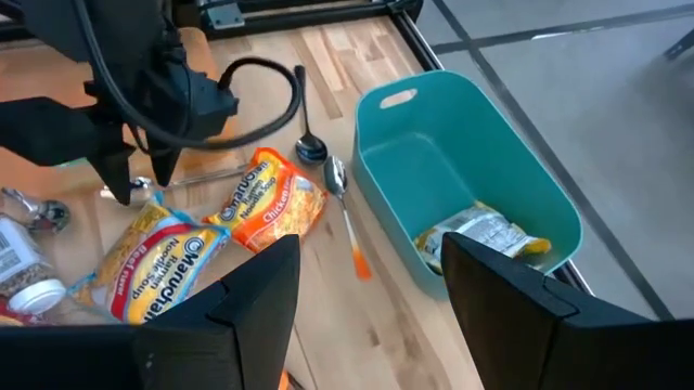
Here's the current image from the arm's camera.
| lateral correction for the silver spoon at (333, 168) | left |
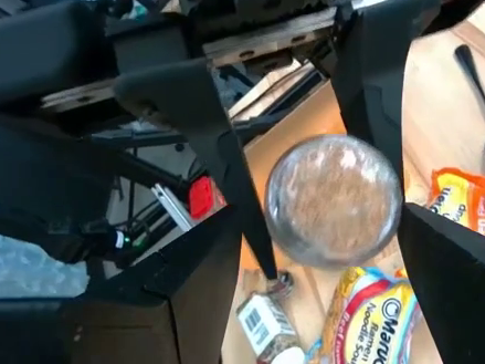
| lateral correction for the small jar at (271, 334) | left |
